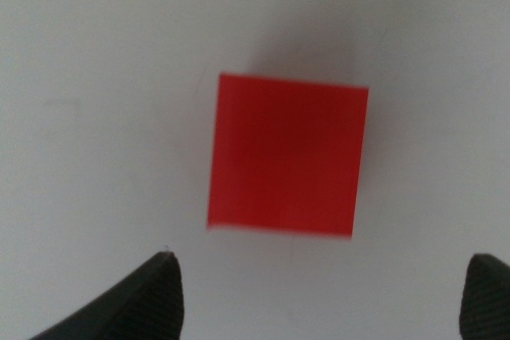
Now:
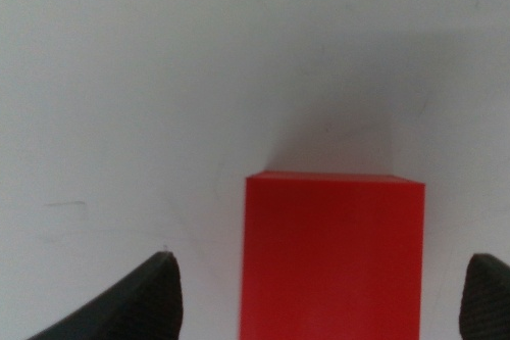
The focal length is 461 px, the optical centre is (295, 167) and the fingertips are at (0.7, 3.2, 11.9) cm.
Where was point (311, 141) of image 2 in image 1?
[283, 58]
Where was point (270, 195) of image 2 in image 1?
[240, 92]
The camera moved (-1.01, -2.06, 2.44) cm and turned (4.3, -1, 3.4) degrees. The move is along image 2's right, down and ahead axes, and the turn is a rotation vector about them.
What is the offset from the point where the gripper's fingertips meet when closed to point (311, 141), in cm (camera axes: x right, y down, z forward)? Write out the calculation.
Match in image 1: (283, 58)
Lens distortion: small
Without the rotation = (283, 58) rotated by (-4.3, 1, -3.4) degrees = (286, 95)
Shift in y = 95 - 141 = -46 px
Pixels from centre = 95 - 167 = -72 px
Depth = (focal length * move down - pixels from centre * move ahead) / shift = (461 * (-2.06) - (-72) * 2.44) / (-46) = (-949.66 - (-175.68)) / (-46) = -773.98 / (-46) = 16.8 cm
Right of the camera = (x - centre x) * depth / focal length = (311 - 295) * 16.8 / 461 = 0.6 cm
Down from the camera = (y - centre y) * depth / focal length = (141 - 167) * 16.8 / 461 = -0.9 cm
Offset = (right, down, depth) - fingertips = (0.6, -0.9, 16.8) - (0.7, 3.2, 11.9) = (-0.1, -4.1, 4.9) cm
Is that point where the fingertips would close? no
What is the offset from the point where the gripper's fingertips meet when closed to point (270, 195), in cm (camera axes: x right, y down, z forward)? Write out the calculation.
Match in image 1: (240, 92)
Lens distortion: small
Without the rotation = (240, 92) rotated by (-4.3, 1, -3.4) degrees = (245, 130)
Shift in y = 130 - 195 = -65 px
Pixels from centre = 130 - 167 = -37 px
Depth = (focal length * move down - pixels from centre * move ahead) / shift = (461 * (-2.06) - (-37) * 2.44) / (-65) = (-949.66 - (-90.28)) / (-65) = -859.38 / (-65) = 13.2 cm
Right of the camera = (x - centre x) * depth / focal length = (270 - 295) * 13.2 / 461 = -0.7 cm
Down from the camera = (y - centre y) * depth / focal length = (195 - 167) * 13.2 / 461 = 0.8 cm
Offset = (right, down, depth) - fingertips = (-0.7, 0.8, 13.2) - (0.7, 3.2, 11.9) = (-1.4, -2.4, 1.3) cm
Is that point where the fingertips would close? no
